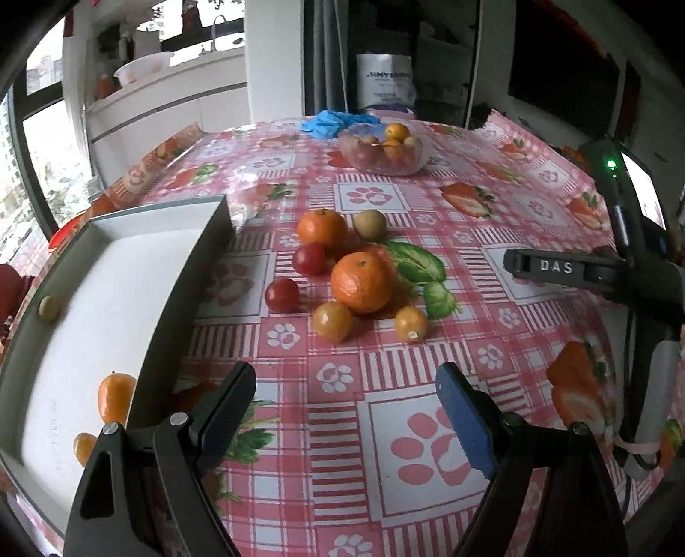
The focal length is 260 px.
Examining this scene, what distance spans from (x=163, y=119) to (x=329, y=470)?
171.1 cm

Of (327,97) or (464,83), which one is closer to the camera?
(327,97)

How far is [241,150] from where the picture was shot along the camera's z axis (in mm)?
406

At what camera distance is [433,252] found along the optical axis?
0.214 metres

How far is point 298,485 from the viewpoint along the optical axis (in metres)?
0.101

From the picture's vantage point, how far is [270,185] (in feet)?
0.966

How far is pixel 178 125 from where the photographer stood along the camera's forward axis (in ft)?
3.415

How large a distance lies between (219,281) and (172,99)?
1.528 metres

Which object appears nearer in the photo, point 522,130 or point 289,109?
point 522,130

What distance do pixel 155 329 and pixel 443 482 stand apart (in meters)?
0.169

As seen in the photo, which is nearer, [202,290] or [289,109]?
[202,290]

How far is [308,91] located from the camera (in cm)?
101.0

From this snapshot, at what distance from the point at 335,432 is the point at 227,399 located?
6.2 centimetres

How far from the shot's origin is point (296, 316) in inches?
6.62

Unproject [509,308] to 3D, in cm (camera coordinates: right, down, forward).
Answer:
(12.6, 1.2, 17.5)

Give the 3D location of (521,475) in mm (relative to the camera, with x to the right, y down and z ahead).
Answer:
(47, 48, 46)

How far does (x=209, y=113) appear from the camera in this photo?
104.6 centimetres
